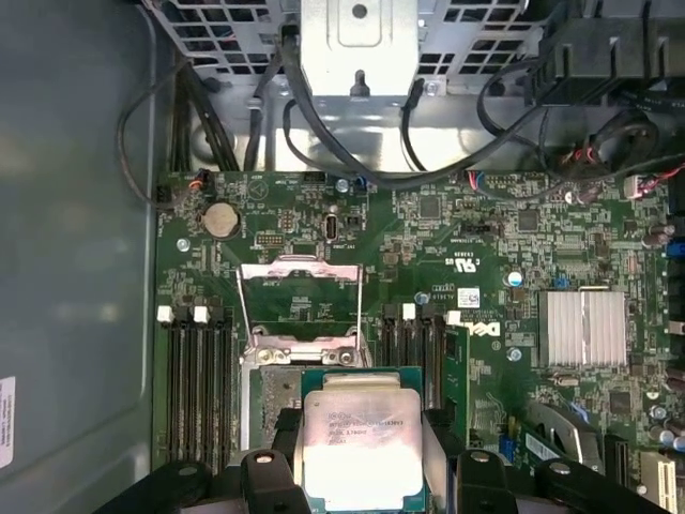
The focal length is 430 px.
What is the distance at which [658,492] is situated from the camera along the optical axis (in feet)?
0.757

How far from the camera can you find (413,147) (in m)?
0.266

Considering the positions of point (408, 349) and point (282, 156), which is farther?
point (282, 156)

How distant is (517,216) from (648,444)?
5.95 inches

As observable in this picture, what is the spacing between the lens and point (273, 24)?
0.693ft

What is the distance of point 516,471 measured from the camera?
11.1cm

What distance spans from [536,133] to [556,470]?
0.201m

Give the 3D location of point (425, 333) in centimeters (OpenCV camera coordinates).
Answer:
(4.9, 4.1, 24.3)

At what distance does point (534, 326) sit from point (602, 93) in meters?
0.127

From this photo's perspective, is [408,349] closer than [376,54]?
No

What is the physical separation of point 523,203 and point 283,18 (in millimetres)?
167

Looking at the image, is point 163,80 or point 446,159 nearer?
point 163,80

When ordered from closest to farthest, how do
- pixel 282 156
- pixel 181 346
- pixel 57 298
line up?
pixel 57 298
pixel 181 346
pixel 282 156

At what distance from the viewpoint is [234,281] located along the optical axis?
0.250 m

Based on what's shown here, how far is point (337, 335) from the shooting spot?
0.811 ft

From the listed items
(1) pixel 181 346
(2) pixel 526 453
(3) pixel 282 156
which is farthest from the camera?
(3) pixel 282 156

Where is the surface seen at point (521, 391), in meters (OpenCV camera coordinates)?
(0.105, 0.075, 0.244)

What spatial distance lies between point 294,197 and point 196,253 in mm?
67

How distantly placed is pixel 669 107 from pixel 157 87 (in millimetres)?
248

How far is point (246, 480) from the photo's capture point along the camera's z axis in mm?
98

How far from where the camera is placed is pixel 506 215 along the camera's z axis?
251 millimetres

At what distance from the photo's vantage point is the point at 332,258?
0.250m

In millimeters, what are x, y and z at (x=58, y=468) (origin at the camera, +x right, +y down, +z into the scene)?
(-115, 84, 171)
